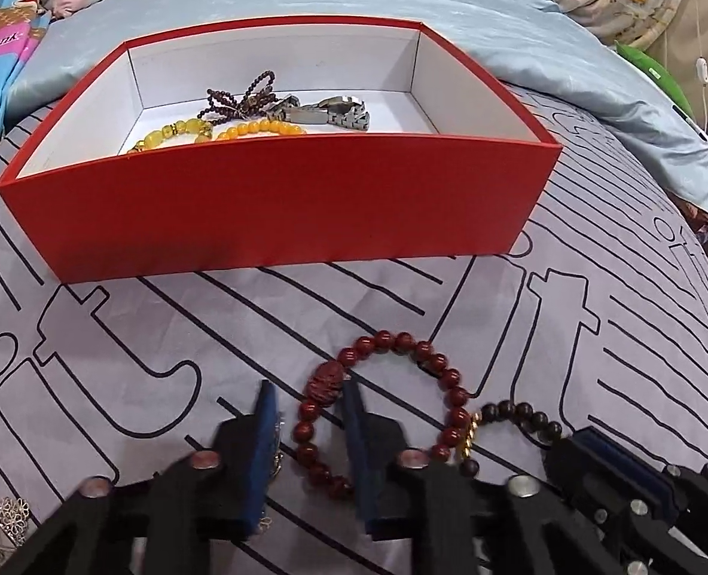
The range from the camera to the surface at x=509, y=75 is 314 mm.
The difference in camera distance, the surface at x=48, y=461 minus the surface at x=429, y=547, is 40 mm.
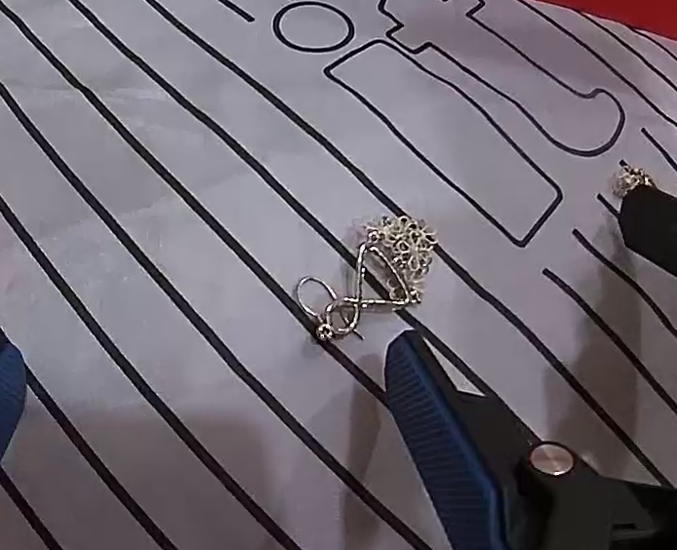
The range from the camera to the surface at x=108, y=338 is 126 mm.
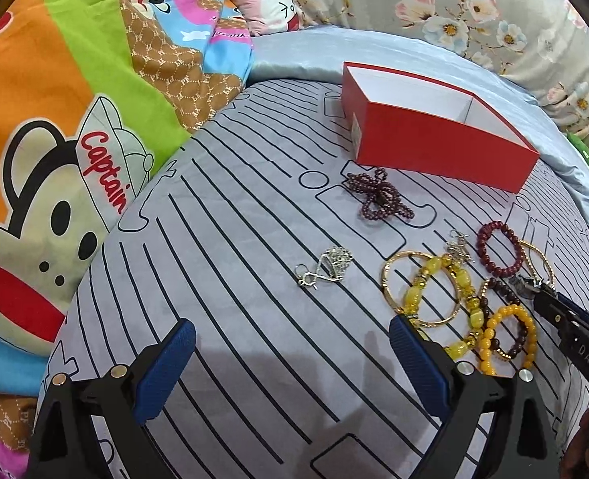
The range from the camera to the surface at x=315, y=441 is 95 mm.
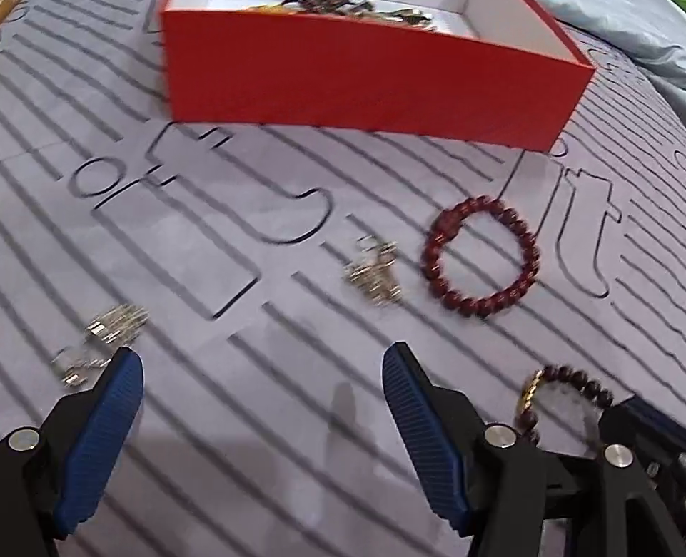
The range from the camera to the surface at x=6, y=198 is 160 mm.
